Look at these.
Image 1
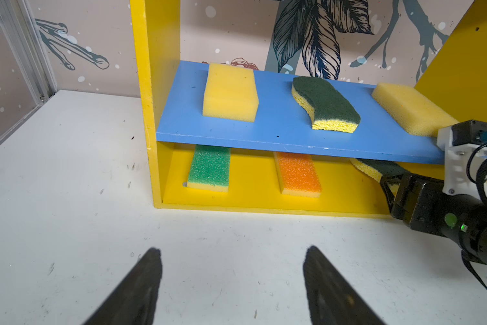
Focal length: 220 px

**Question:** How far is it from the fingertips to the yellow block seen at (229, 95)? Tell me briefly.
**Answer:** 20.9 centimetres.

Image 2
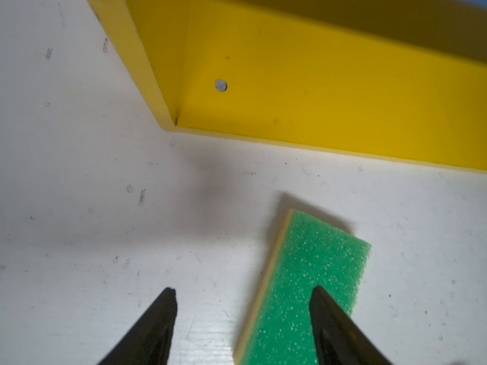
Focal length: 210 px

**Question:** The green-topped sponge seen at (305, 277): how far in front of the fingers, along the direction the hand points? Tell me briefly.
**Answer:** Roughly 4.2 centimetres ahead of the tips.

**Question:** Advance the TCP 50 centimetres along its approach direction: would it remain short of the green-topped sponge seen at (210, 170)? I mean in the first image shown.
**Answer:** no

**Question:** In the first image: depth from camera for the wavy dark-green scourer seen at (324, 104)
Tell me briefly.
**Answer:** Roughly 30.6 centimetres from the viewpoint.

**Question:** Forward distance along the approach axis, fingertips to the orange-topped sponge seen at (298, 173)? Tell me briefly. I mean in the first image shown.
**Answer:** Around 25.7 centimetres to go.

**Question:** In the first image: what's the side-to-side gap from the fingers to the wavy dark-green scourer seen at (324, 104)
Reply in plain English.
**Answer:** For the wavy dark-green scourer seen at (324, 104): 13.5 centimetres to the right.

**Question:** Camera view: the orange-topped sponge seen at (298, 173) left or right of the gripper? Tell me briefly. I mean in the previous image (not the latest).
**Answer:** That's right.

